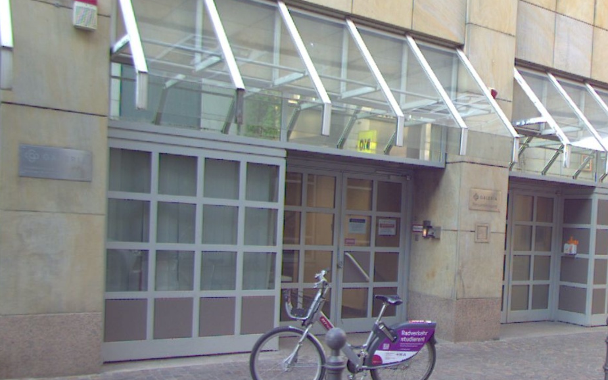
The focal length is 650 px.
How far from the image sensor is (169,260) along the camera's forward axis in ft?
24.1

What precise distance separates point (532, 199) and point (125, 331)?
24.3 ft

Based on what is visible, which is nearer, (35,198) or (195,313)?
(35,198)

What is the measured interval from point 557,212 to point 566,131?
5.46 feet

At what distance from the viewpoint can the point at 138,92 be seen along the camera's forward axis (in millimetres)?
5690

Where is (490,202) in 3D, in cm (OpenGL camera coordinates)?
(259, -15, -874)

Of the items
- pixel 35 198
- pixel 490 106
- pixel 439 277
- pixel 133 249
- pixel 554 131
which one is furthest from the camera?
pixel 554 131

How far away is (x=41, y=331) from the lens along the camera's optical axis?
6.28 m

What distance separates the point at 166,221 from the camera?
7.33 metres

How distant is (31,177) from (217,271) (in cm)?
218

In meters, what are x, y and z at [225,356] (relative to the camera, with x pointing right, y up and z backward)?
(-0.86, -1.79, -7.34)

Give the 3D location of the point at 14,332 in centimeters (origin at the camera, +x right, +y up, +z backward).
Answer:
(-255, -125, -621)

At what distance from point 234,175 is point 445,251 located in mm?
3018

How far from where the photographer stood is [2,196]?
20.4 feet

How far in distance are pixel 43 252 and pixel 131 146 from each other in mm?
1377

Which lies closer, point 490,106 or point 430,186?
point 490,106

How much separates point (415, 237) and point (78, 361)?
478 cm

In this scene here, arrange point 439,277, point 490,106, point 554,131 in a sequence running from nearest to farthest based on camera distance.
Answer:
point 490,106 < point 439,277 < point 554,131

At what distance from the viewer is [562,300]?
1065 centimetres

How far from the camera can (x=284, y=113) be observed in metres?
7.63

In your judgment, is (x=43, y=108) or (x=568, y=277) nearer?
(x=43, y=108)

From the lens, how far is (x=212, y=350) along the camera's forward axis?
24.1ft

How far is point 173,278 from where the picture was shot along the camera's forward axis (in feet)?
24.2
